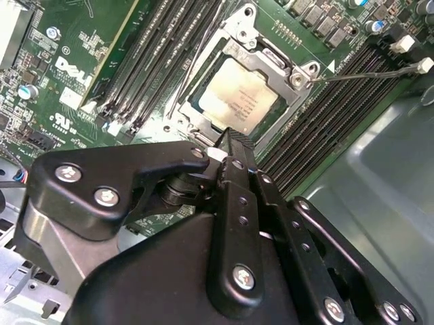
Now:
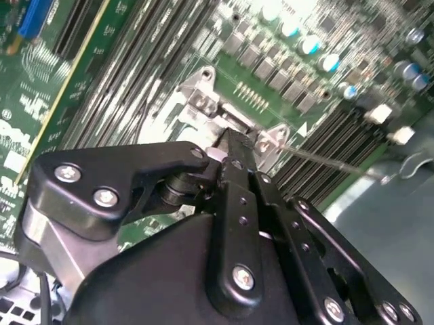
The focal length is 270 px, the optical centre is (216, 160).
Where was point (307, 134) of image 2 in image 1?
[335, 71]
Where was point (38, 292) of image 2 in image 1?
hidden
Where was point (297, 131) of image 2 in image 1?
[327, 67]
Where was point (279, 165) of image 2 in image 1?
[309, 101]
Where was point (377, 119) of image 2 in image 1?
[403, 47]
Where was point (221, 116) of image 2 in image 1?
[261, 51]
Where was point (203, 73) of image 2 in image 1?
[246, 10]
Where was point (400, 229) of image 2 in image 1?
[424, 145]
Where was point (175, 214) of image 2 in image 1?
hidden
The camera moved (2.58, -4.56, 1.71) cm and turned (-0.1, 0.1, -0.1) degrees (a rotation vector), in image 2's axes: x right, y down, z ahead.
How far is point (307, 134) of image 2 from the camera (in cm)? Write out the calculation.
Match in image 1: (335, 71)
Lens distortion: small
Corrected for the turn = (335, 71) rotated by (0.1, -0.1, 0.1) degrees = (335, 71)
Disparity in y = 71 - 134 = -63 px
Pixels from centre = 71 - 160 = -89 px
Depth = (focal length * move down - pixels from centre * move ahead) / disparity = (270 * (-4.56) - (-89) * 1.71) / (-63) = (-1231.2 - (-152.19)) / (-63) = -1079.01 / (-63) = 17.1 cm
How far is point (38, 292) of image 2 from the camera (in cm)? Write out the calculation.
Match in image 1: hidden, so can't triangulate
Estimated depth ≈ 23.9 cm
